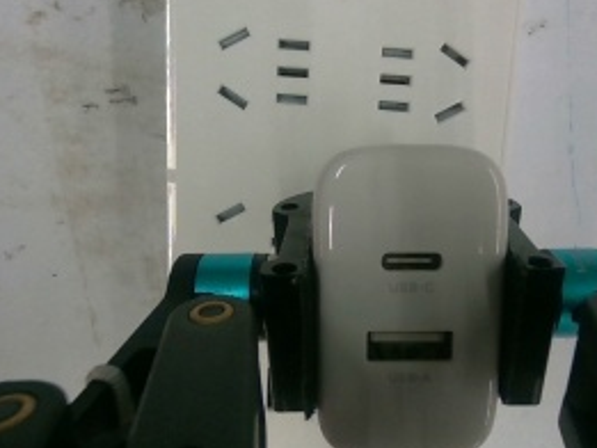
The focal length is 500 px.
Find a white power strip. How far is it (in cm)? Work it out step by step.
Position in the image: (321, 72)
Edge pixels: (172, 120), (506, 120)
Size in pixels = 506 - 172 = 334 px
Actual size ≈ 8.3 cm
Depth = focal length · actual size / size in pixels = 500 · 8.3 / 334 = 12.4 cm
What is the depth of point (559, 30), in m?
0.151
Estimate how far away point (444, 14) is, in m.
0.121
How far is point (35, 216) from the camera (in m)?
0.152
